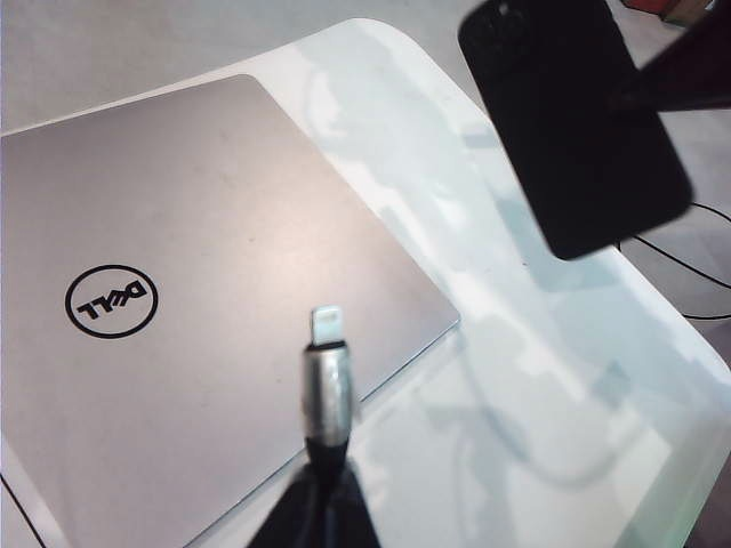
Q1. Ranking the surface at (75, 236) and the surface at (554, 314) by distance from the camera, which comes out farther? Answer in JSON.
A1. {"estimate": "surface at (554, 314)"}

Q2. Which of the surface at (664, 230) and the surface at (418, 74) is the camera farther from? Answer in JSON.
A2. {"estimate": "surface at (664, 230)"}

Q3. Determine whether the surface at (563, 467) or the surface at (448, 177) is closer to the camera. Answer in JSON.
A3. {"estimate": "surface at (563, 467)"}

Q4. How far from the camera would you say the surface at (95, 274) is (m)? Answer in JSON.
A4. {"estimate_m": 0.256}

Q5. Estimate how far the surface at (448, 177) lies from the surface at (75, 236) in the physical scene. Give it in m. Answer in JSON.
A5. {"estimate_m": 0.266}

